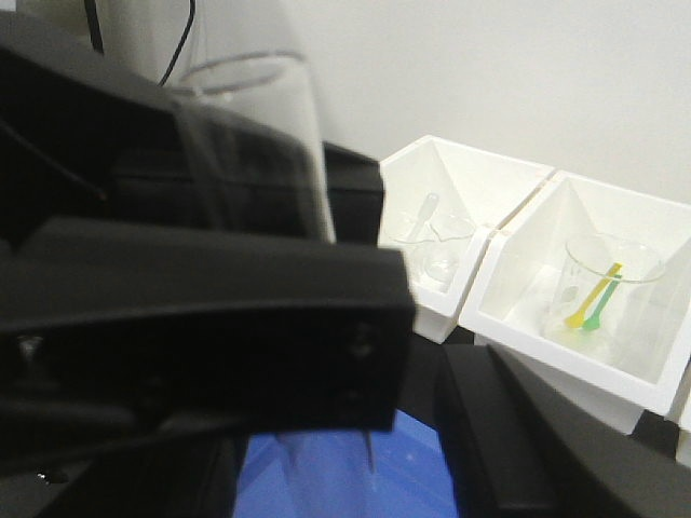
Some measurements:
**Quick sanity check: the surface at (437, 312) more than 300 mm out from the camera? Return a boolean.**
true

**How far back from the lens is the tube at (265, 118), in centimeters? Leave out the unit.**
8

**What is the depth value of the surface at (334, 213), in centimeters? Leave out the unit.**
10

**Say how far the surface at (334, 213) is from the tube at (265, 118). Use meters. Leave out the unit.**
0.03

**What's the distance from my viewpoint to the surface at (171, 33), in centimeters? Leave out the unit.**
94

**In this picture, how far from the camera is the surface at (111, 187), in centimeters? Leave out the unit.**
9

